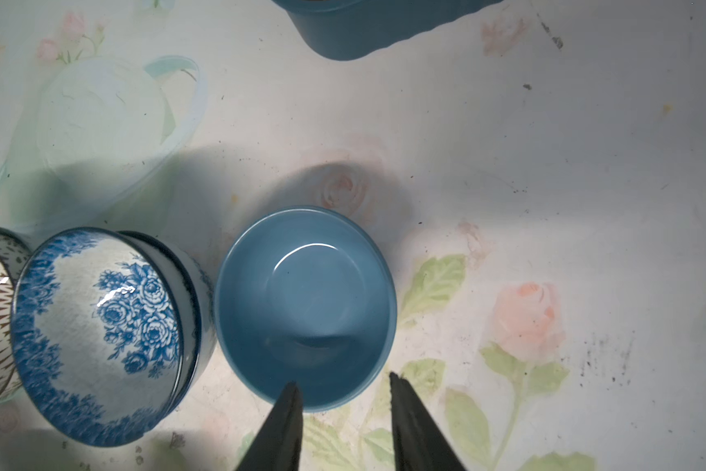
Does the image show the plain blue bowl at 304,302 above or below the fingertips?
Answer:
In the image, the plain blue bowl at 304,302 is above the fingertips.
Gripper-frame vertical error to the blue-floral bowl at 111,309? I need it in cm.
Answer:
Move the gripper 4.7 centimetres down.
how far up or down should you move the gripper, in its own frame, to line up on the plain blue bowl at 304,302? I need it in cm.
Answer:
It's 4.7 centimetres down in the gripper's frame.
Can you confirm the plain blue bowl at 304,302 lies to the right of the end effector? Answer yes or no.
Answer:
no
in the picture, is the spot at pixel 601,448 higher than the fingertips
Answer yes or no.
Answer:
No.
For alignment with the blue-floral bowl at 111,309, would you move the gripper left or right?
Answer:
Left, no doubt.
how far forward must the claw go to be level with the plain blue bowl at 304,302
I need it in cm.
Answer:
9.8 centimetres forward.
